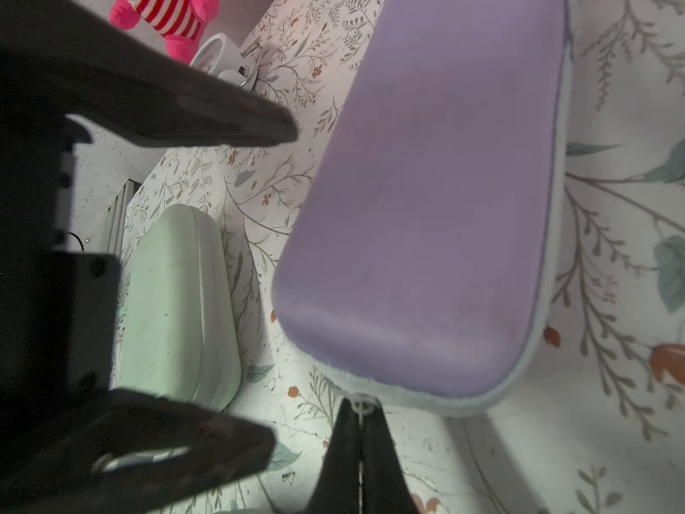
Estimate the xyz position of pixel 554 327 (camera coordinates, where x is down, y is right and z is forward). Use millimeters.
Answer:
(24, 76, 99)

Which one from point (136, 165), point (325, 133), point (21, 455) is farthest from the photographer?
point (136, 165)

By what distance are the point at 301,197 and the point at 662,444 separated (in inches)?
8.29

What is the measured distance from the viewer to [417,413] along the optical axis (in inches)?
4.69

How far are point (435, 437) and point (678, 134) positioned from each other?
137 millimetres

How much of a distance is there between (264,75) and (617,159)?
365 mm

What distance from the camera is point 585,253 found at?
0.327ft

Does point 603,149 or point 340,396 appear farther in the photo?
point 340,396

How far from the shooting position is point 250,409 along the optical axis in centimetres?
18.1

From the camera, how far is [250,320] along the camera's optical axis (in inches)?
8.25

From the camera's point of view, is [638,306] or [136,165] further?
[136,165]

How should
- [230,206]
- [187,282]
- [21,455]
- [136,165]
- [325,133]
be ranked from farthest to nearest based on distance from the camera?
[136,165] → [230,206] → [325,133] → [187,282] → [21,455]

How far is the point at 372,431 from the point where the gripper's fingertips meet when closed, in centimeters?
2.0

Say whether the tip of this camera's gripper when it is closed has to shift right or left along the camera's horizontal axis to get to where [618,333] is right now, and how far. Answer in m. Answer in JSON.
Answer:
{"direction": "right", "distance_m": 0.083}

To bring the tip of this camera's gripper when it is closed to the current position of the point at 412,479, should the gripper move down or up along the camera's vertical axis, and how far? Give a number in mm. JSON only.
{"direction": "down", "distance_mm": 32}

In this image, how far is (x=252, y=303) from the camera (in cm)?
21.5

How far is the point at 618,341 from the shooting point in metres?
0.09

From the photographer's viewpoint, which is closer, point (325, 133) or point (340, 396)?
point (340, 396)

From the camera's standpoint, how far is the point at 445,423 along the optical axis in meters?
0.11

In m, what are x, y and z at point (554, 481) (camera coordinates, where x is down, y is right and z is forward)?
(0.065, 0.066, 0.086)

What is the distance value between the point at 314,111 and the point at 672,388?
0.864ft

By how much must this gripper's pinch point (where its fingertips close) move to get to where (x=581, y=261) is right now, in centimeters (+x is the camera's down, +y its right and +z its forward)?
(-4.7, 8.1, 0.4)

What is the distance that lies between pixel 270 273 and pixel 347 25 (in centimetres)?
23.0

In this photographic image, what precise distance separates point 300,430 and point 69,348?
10.3cm

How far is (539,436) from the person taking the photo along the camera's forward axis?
92 millimetres

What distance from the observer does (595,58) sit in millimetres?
120

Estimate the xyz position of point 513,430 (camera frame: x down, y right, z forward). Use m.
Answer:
(0.056, 0.060, 0.097)
